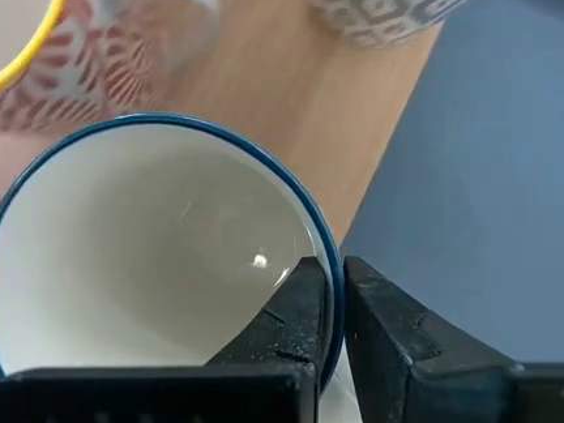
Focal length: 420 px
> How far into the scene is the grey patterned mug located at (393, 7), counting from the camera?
Along the camera's viewing axis, the grey patterned mug located at (393, 7) is 5.3 inches out.
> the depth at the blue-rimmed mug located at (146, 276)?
The estimated depth of the blue-rimmed mug located at (146, 276) from the camera is 5.7 inches.
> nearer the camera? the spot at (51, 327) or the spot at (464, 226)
Of the spot at (51, 327) and the spot at (464, 226), the lower depth value goes to the spot at (51, 327).
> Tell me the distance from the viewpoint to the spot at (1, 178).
The image puts the spot at (1, 178) at a depth of 8.4 inches.
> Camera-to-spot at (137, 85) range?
In camera coordinates, the spot at (137, 85) has a depth of 6.4 inches.
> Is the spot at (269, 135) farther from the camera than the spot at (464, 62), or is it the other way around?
As for the spot at (269, 135) and the spot at (464, 62), the farther away is the spot at (464, 62).
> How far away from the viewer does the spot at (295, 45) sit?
The depth at the spot at (295, 45) is 7.8 inches.
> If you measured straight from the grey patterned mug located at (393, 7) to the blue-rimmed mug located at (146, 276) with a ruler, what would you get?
The distance from the grey patterned mug located at (393, 7) to the blue-rimmed mug located at (146, 276) is 4.7 inches.
